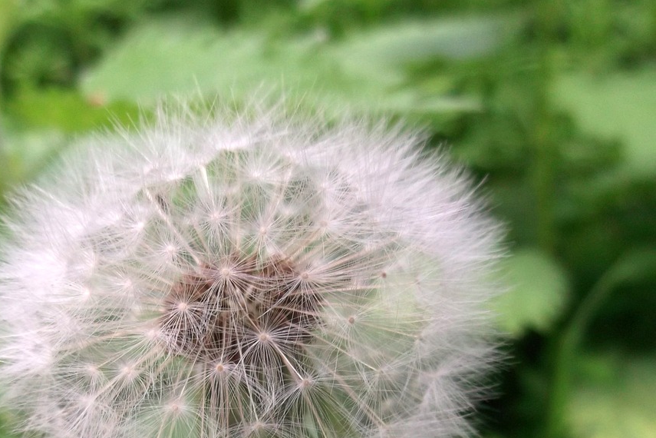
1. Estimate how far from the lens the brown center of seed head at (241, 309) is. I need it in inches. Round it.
4
